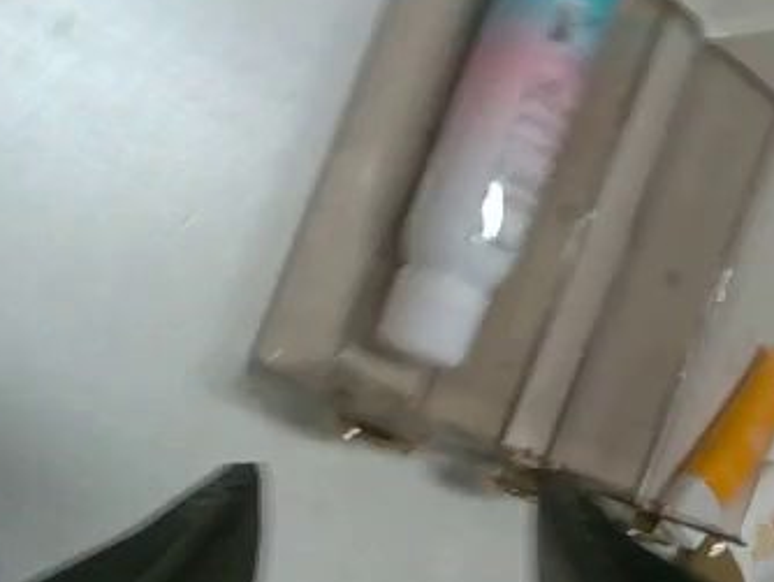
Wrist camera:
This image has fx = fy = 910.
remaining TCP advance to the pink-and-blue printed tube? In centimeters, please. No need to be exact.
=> 18 centimeters
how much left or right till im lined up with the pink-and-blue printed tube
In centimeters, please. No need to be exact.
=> right by 3 centimeters
